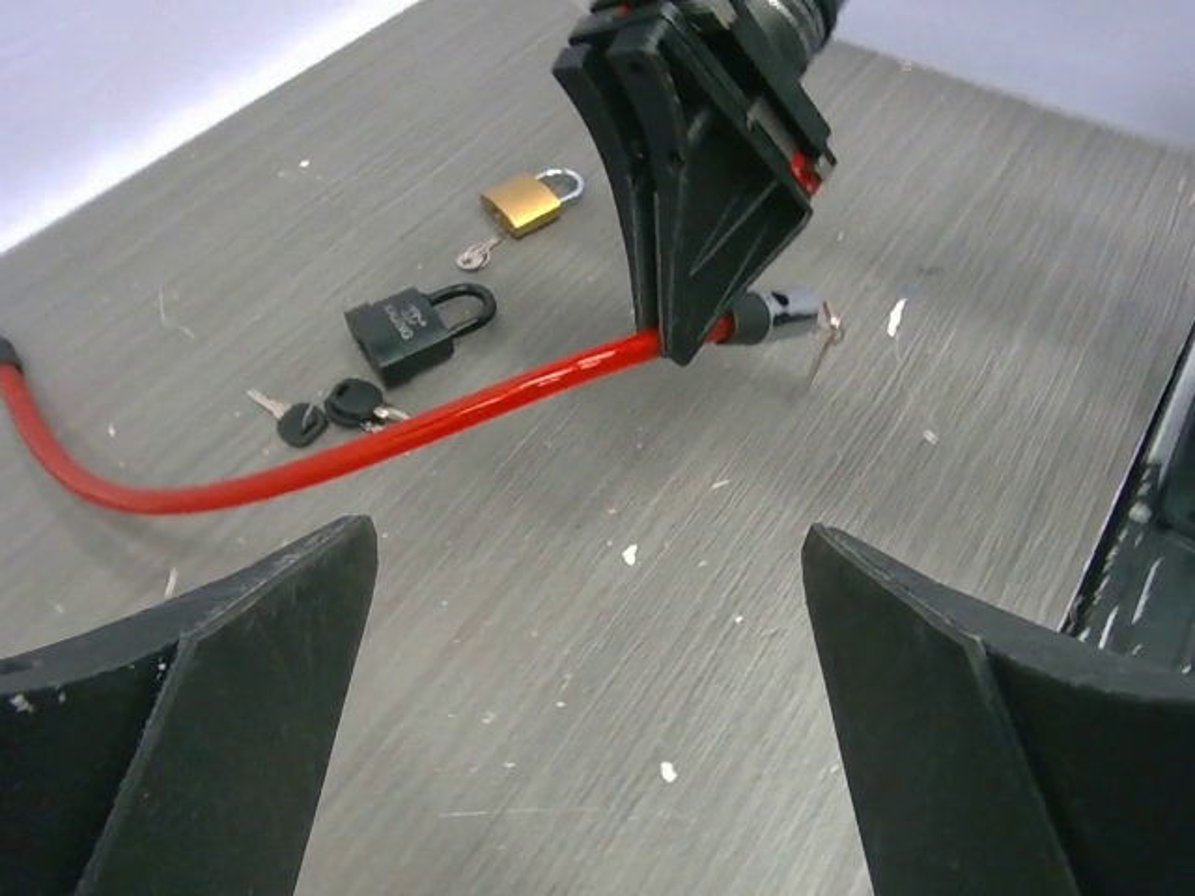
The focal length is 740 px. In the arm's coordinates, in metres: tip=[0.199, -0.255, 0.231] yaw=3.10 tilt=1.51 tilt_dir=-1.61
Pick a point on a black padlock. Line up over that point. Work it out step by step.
Black padlock: at (415, 331)
Going straight down, the gripper lands at: (608, 774)
Offset right in the picture ~ -0.114 m
Offset up in the picture ~ 0.240 m
Picture right, in the arm's axes = (cos(yaw), sin(yaw)) = (cos(3.10), sin(3.10)) = (-0.999, 0.042)
Picture up, in the arm's axes = (-sin(yaw), cos(yaw)) = (-0.042, -0.999)
Move = offset right * picture right + offset up * picture up = -0.114 * (-0.999, 0.042) + 0.240 * (-0.042, -0.999) = (0.104, -0.245) m
Target = tip + move = (0.199, -0.255) + (0.104, -0.245) = (0.303, -0.500) m
Length of the move = sqrt(0.104**2 + (-0.245)**2) = 0.266 m
Lined up before the move (within 0.02 m)? 0.266 >= 0.02, so no
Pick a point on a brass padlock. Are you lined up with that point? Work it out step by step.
Brass padlock: at (527, 198)
Going straight down, the gripper lands at: (608, 774)
Offset right in the picture ~ -0.055 m
Offset up in the picture ~ 0.371 m
Picture right, in the arm's axes = (cos(yaw), sin(yaw)) = (cos(3.10), sin(3.10)) = (-0.999, 0.042)
Picture up, in the arm's axes = (-sin(yaw), cos(yaw)) = (-0.042, -0.999)
Move = offset right * picture right + offset up * picture up = -0.055 * (-0.999, 0.042) + 0.371 * (-0.042, -0.999) = (0.039, -0.373) m
Target = tip + move = (0.199, -0.255) + (0.039, -0.373) = (0.238, -0.628) m
Length of the move = sqrt(0.039**2 + (-0.373)**2) = 0.375 m
Lined up (within 0.02 m)? 0.375 >= 0.02, so no
